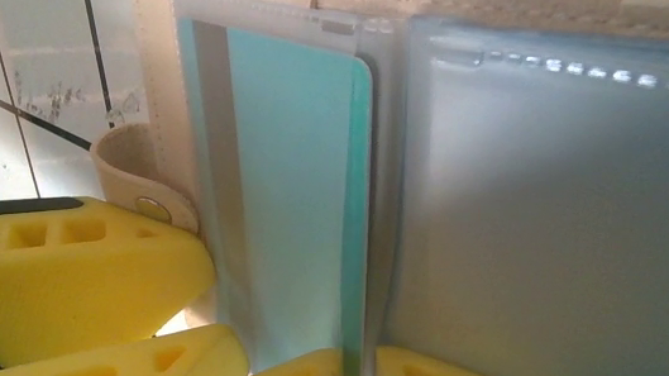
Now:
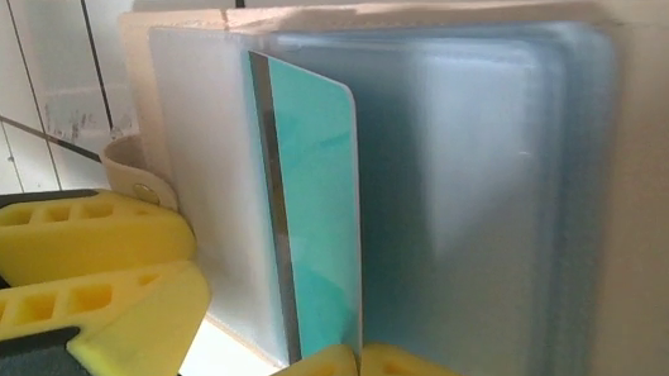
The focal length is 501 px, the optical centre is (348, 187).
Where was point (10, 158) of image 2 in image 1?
out of view
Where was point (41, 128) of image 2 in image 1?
[9, 99]
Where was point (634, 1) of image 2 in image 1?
out of view
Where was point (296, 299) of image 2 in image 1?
out of view
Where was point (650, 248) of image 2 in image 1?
out of view
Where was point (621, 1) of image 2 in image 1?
out of view
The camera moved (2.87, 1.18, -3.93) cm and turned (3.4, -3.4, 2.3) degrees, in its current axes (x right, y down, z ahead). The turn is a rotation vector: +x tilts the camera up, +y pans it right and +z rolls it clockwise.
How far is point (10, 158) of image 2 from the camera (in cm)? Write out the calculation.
Match in image 1: out of view, so can't triangulate
Estimated depth ≈ 35.1 cm
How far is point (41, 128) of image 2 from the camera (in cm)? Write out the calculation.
Match in image 1: (9, 99)
Lens distortion: small
With the camera's turn undone = (9, 99) rotated by (-3.4, 3.4, -2.3) degrees = (51, 144)
Disparity in y = 144 - 128 = 16 px
Pixels from centre = 144 - 187 = -43 px
Depth = (focal length × move down - pixels from centre × move ahead) / disparity = (501 × 1.18 - (-43) × (-3.93)) / 16 = (591.18 - 168.99) / 16 = 422.19 / 16 = 26.4 cm
